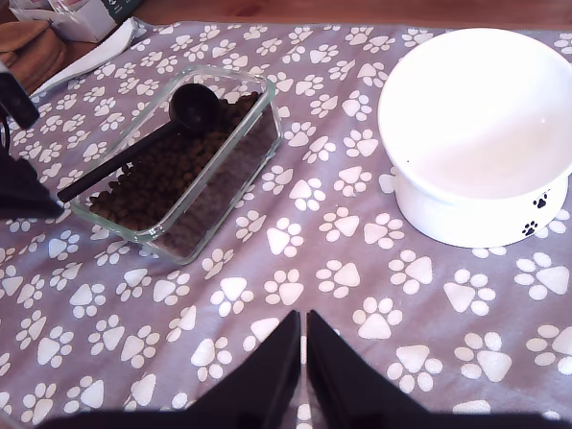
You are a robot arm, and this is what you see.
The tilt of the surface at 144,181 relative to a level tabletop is 13 deg.
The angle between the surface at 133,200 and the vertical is 67 deg.
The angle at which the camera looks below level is 49 deg.
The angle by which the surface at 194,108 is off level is 37 deg.
